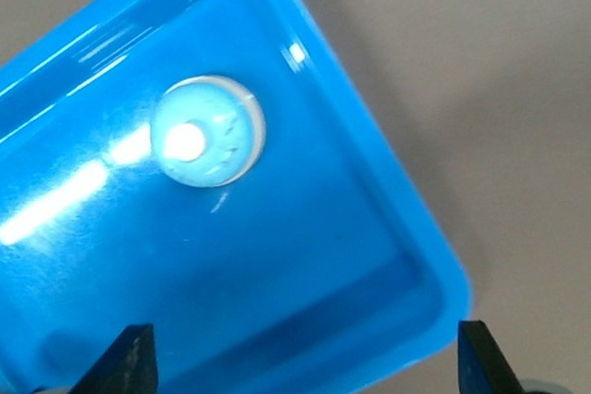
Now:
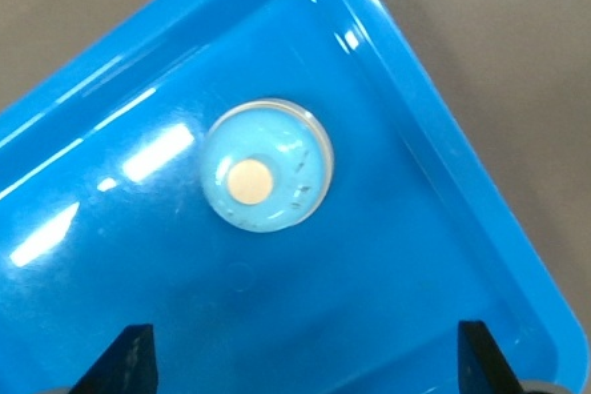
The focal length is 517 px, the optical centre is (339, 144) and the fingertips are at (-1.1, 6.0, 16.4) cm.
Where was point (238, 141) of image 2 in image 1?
[179, 109]
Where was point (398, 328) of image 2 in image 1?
[321, 272]
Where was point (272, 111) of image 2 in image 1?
[208, 85]
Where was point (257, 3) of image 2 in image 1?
out of view
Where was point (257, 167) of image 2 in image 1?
[193, 130]
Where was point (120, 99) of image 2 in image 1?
[85, 72]
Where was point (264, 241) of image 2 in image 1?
[206, 197]
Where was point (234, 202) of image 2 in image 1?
[173, 160]
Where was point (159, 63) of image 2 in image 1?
[118, 41]
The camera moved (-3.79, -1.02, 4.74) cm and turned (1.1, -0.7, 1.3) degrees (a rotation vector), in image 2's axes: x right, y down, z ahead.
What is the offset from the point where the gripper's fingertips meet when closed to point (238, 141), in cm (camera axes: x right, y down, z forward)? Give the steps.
Same point in image 1: (179, 109)
Lens distortion: small
Without the rotation = (179, 109) rotated by (-1.1, 0.7, -1.3) degrees = (185, 123)
Shift in x = 185 - 238 = -53 px
Pixels from centre = 185 - 339 = -154 px
Depth = (focal length * move right - pixels from centre * move ahead) / shift = (517 * (-3.79) - (-154) * 4.74) / (-53) = (-1959.43 - (-729.96)) / (-53) = -1229.47 / (-53) = 23.2 cm
Right of the camera = (x - centre x) * depth / focal length = (238 - 339) * 23.2 / 517 = -4.5 cm
Down from the camera = (y - centre y) * depth / focal length = (141 - 144) * 23.2 / 517 = -0.1 cm
From the fingertips = (right, down, depth) - fingertips = (-4.5, -0.1, 23.2) - (-1.1, 6.0, 16.4) = (-3.4, -6.1, 6.8) cm
Between the fingers? no
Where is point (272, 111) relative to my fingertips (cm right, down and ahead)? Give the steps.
Same point in image 1: (208, 85)
Lens distortion: small
Without the rotation = (208, 85) rotated by (-1.1, 0.7, -1.3) degrees = (214, 98)
Shift in x = 214 - 272 = -58 px
Pixels from centre = 214 - 339 = -125 px
Depth = (focal length * move right - pixels from centre * move ahead) / shift = (517 * (-3.79) - (-125) * 4.74) / (-58) = (-1959.43 - (-592.5)) / (-58) = -1366.93 / (-58) = 23.6 cm
Right of the camera = (x - centre x) * depth / focal length = (272 - 339) * 23.6 / 517 = -3.1 cm
Down from the camera = (y - centre y) * depth / focal length = (111 - 144) * 23.6 / 517 = -1.5 cm
From the fingertips = (right, down, depth) - fingertips = (-3.1, -1.5, 23.6) - (-1.1, 6.0, 16.4) = (-2.0, -7.5, 7.2) cm
Between the fingers? no
